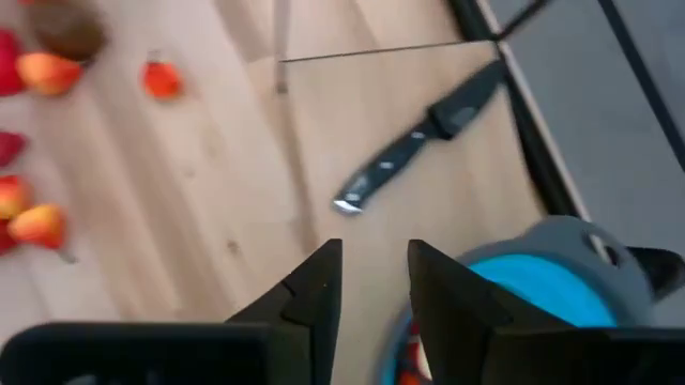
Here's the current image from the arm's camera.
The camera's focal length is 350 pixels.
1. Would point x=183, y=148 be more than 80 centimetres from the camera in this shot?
No
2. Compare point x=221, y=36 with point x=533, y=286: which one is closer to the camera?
Point x=533, y=286
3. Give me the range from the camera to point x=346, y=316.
26.9 centimetres
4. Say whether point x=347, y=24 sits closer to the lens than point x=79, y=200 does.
No
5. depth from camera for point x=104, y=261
28.2 centimetres
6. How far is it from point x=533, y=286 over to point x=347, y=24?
29.1 centimetres
